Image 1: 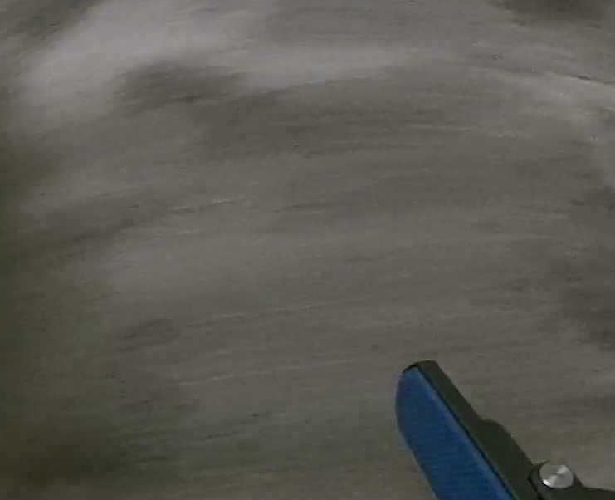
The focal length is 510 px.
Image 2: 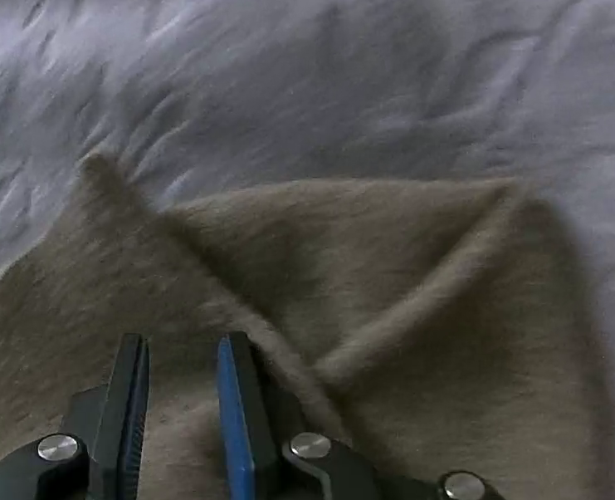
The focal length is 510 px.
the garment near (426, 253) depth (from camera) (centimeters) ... 12.2
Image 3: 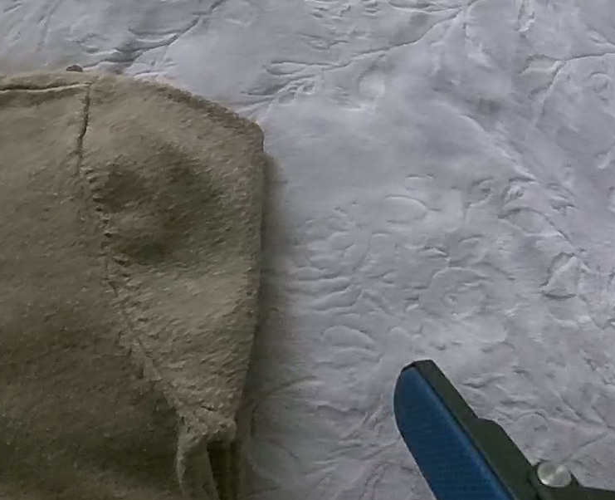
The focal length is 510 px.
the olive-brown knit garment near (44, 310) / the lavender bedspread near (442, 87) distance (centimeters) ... 24.8
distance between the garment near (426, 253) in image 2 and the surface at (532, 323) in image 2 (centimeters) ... 3.2
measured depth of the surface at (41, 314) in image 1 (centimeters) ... 13.7
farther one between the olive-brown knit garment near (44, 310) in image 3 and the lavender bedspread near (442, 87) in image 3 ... lavender bedspread
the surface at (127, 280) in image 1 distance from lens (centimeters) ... 13.7
